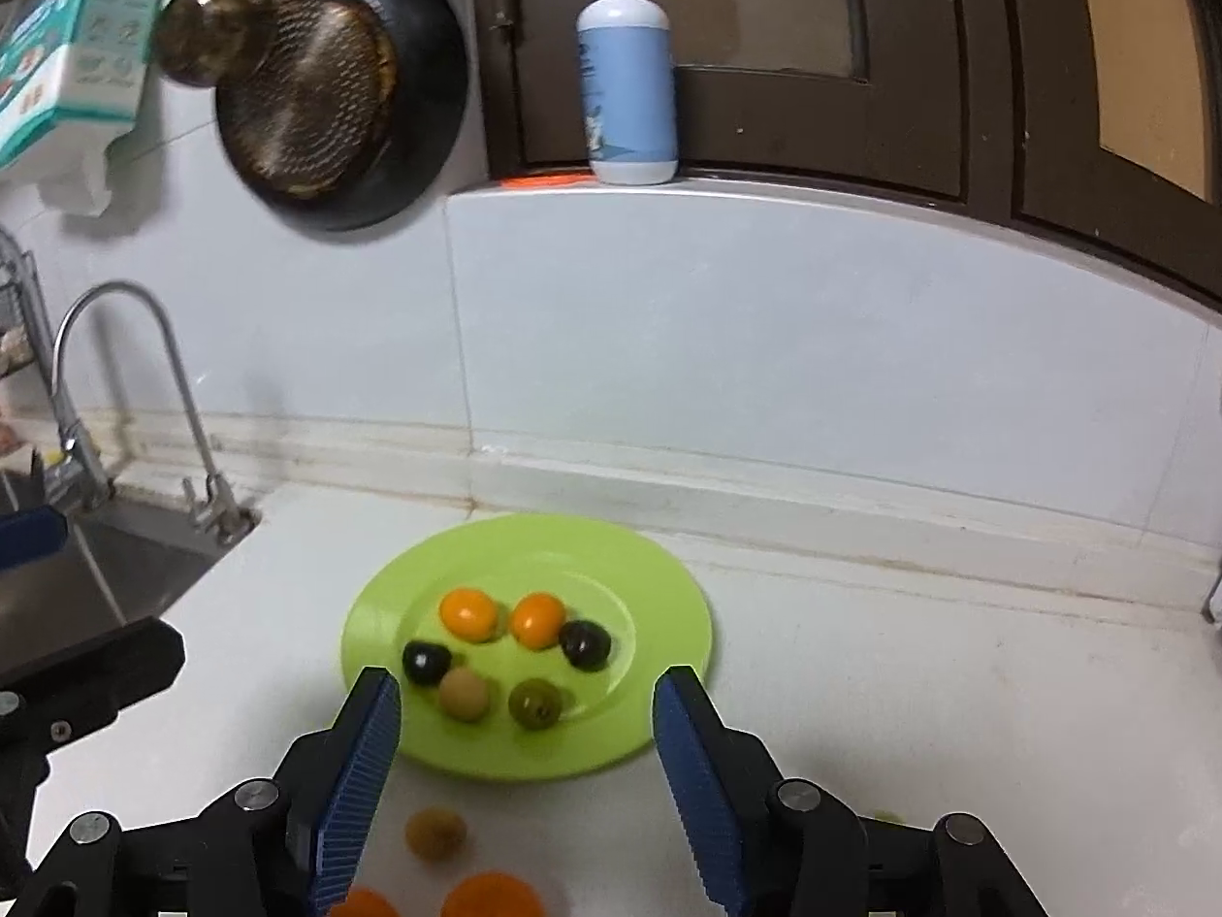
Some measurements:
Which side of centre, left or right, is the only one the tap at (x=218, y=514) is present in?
Left

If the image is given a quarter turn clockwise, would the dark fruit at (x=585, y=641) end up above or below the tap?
Below

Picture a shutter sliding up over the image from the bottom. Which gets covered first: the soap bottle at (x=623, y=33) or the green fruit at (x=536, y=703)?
The green fruit

